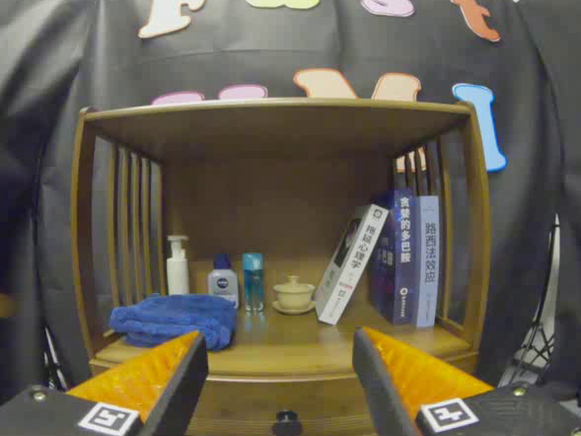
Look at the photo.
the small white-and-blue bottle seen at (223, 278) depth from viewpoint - 64.3 centimeters.
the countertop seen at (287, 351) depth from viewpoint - 44.0 centimeters.
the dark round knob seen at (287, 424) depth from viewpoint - 33.3 centimeters.
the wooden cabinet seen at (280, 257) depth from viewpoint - 72.1 centimeters.
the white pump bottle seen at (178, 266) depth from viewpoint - 62.9 centimeters.
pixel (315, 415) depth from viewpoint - 34.9 centimeters.
